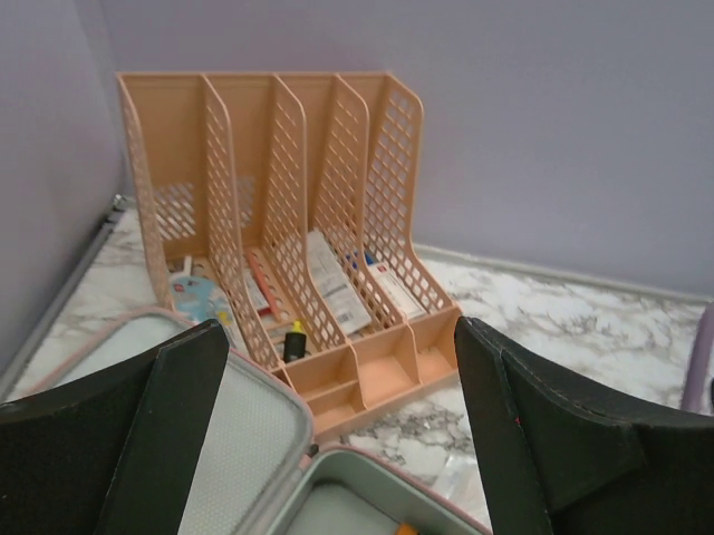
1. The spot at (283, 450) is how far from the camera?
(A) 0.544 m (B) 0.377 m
(B)
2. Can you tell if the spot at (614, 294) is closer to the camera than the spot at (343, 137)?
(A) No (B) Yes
(A)
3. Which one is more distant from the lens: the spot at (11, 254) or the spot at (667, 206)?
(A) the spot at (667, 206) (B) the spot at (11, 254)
(A)
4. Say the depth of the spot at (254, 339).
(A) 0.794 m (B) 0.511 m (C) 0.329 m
(B)
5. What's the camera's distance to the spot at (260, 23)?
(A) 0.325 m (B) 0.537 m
(B)
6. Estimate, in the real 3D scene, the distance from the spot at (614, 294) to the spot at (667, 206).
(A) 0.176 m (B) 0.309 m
(A)
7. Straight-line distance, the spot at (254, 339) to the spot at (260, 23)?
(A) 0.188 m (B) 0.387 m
(B)
